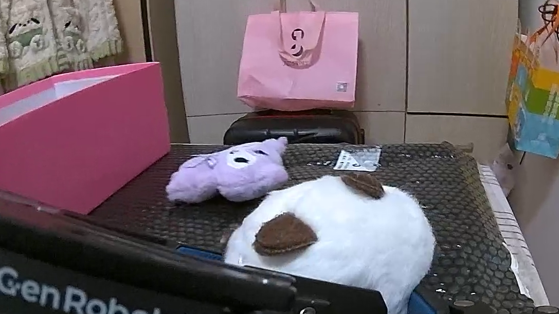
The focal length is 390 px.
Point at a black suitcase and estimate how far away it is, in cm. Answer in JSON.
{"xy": [318, 126], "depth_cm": 96.2}
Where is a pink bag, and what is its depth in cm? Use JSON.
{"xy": [298, 61], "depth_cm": 95.9}
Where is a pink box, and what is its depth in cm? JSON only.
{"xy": [64, 140], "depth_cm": 26.7}
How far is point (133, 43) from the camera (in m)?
1.179
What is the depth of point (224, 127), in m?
1.189
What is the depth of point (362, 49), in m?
1.049
